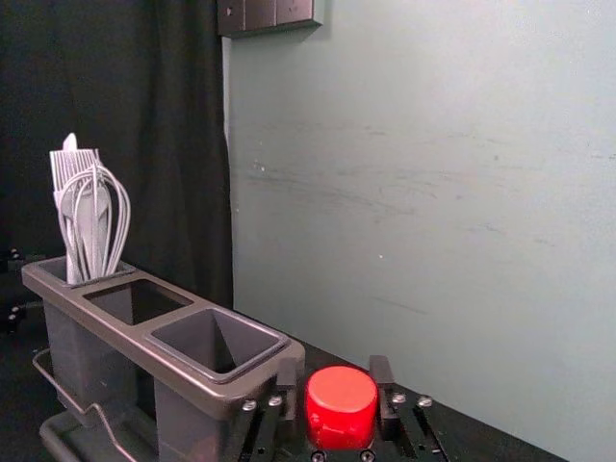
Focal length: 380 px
Relative to the camera, the red cap seen at (342, 407) sits at a depth of 13 centimeters.
Relative to the camera, the point at (277, 43) sits at a depth of 80 centimeters.
Relative to the camera, the point at (232, 224) sits at a depth of 99 centimeters.
Relative to the camera, the point at (370, 274) sits at a depth of 77 centimeters.
